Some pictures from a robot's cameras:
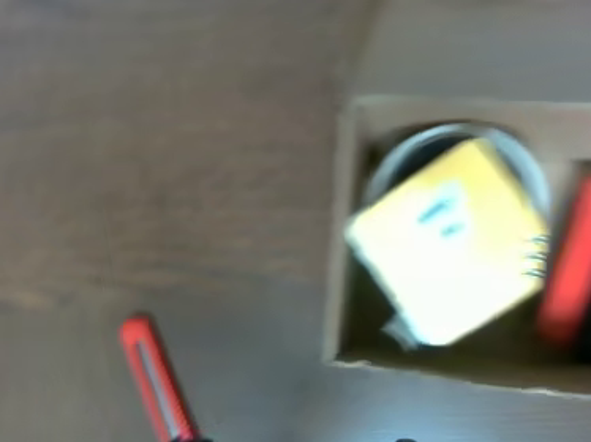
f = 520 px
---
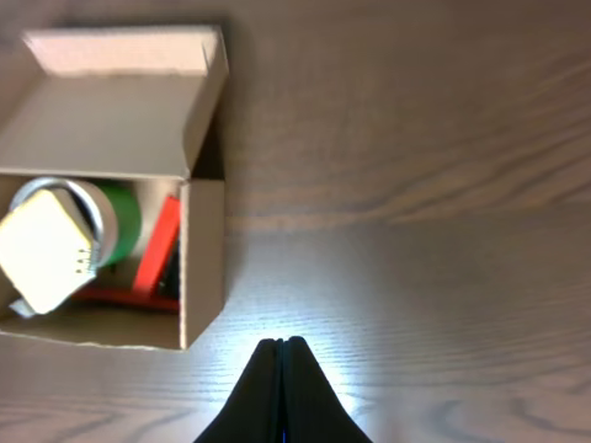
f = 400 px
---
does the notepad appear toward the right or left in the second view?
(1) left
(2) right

(1) left

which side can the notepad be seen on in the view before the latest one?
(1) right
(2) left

(1) right

